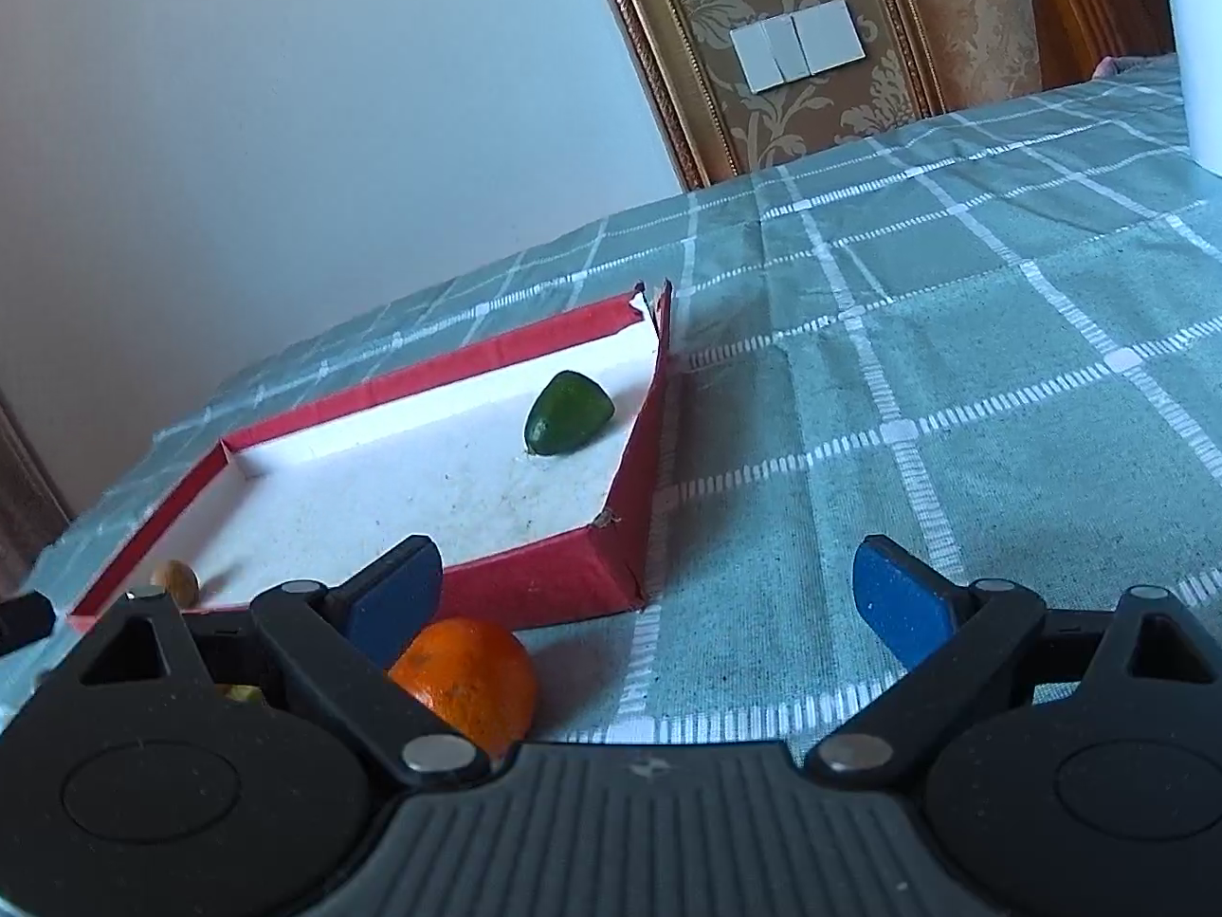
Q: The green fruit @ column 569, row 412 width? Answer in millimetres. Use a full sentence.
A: For the green fruit @ column 569, row 412, the width is 29 millimetres.
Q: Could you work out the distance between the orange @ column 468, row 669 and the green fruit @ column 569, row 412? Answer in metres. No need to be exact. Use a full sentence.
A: Between the orange @ column 468, row 669 and the green fruit @ column 569, row 412, the distance is 0.15 metres.
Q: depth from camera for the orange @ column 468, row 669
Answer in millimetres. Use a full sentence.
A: The distance from the camera to the orange @ column 468, row 669 is 166 millimetres.
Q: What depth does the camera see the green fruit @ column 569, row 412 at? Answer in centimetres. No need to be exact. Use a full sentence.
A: In this image, the depth of the green fruit @ column 569, row 412 is roughly 30 centimetres.
